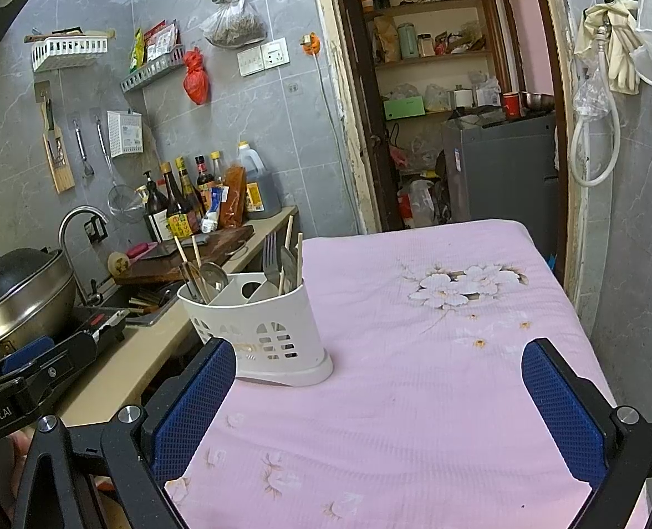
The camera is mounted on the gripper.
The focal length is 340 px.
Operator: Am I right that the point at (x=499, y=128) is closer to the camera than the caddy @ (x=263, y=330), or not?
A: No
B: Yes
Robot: A
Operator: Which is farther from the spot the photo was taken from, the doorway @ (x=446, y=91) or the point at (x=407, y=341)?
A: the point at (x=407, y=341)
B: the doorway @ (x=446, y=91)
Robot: B
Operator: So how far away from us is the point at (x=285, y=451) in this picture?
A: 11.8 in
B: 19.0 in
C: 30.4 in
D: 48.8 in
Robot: A
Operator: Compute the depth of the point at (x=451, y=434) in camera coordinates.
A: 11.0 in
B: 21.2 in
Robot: A
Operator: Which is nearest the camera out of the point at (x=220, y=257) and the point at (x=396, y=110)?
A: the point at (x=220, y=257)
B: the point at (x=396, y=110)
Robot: A
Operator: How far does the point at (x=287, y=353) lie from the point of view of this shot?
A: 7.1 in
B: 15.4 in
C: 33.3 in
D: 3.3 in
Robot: B
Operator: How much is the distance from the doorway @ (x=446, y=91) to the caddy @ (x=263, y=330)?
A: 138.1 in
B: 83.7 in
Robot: B
